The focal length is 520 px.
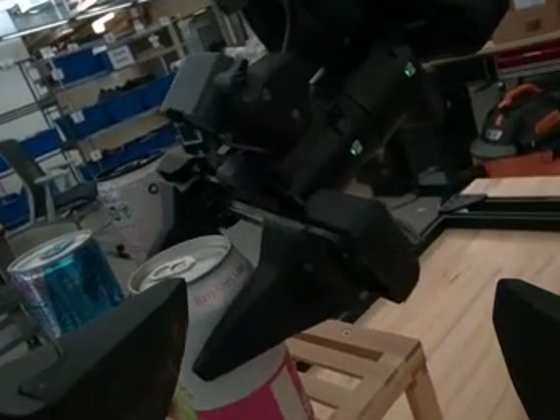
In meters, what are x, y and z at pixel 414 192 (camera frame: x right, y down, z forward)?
(0.859, -0.113, 3.293)

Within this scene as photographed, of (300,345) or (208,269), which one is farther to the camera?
(300,345)

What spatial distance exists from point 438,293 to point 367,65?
0.463 m

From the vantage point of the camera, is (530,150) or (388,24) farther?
(530,150)

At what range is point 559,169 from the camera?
7.085ft

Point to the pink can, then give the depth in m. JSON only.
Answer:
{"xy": [253, 406], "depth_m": 0.255}

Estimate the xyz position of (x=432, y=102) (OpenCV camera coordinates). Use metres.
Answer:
(0.094, -0.066, 0.317)

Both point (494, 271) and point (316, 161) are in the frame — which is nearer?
point (316, 161)

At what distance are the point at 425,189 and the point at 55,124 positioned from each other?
3.569m

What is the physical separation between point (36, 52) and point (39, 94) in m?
0.435

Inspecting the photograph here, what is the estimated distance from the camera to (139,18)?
531.3 cm

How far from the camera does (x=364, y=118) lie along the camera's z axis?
0.918 ft

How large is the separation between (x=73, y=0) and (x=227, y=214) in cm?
578.0

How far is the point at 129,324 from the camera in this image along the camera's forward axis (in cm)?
8.1

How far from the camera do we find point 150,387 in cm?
8.6

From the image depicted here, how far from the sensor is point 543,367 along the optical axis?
0.087 meters

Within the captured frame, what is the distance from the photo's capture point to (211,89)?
244mm

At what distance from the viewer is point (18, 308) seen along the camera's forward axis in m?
2.543
